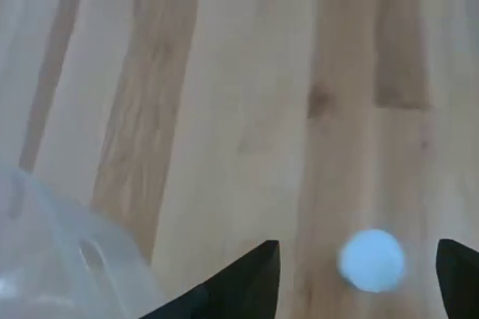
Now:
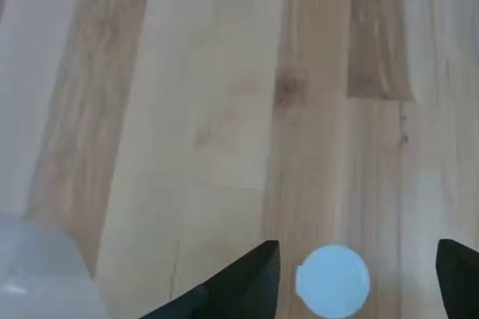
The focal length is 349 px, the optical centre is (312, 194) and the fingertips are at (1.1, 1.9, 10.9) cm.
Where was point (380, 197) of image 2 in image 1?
[404, 196]
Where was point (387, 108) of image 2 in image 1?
[409, 116]
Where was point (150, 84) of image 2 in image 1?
[198, 96]
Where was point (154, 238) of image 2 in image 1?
[203, 235]
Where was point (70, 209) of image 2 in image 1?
[128, 209]
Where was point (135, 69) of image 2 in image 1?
[185, 82]
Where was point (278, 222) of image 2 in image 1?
[312, 220]
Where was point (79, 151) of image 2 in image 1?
[136, 156]
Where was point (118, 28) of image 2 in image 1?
[170, 46]
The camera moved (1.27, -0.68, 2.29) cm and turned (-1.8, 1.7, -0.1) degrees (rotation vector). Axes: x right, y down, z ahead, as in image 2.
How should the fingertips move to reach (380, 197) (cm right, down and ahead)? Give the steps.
In image 1: (404, 196)
Lens distortion: small, but the point shifts too little to triangulate reliably
Estimated depth ≈ 19.8 cm
Right of the camera = (x - centre x) × depth / focal length = (380 - 312) × 19.8 / 349 = 3.9 cm
Down from the camera = (y - centre y) × depth / focal length = (197 - 194) × 19.8 / 349 = 0.2 cm
From the fingertips = (right, down, depth) - fingertips = (3.9, 0.2, 19.8) - (1.1, 1.9, 10.9) = (2.8, -1.7, 8.9) cm
Between the fingers? no
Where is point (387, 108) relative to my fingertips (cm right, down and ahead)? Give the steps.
In image 1: (409, 116)
Lens distortion: small
Corrected for the turn = (409, 116) rotated by (1.8, -1.7, 0.1) degrees = (399, 105)
Parallax in x = 399 - 387 = 12 px
Pixels from centre = 399 - 312 = 87 px
Depth = (focal length × move right - pixels from centre × move ahead) / parallax = (349 × 1.27 - 87 × 2.29) / 12 = (443.23 - 199.23) / 12 = 244 / 12 = 20.3 cm
Right of the camera = (x - centre x) × depth / focal length = (387 - 312) × 20.3 / 349 = 4.4 cm
Down from the camera = (y - centre y) × depth / focal length = (108 - 194) × 20.3 / 349 = -5.0 cm
From the fingertips = (right, down, depth) - fingertips = (4.4, -5.0, 20.3) - (1.1, 1.9, 10.9) = (3.3, -6.9, 9.4) cm
Between the fingers? no
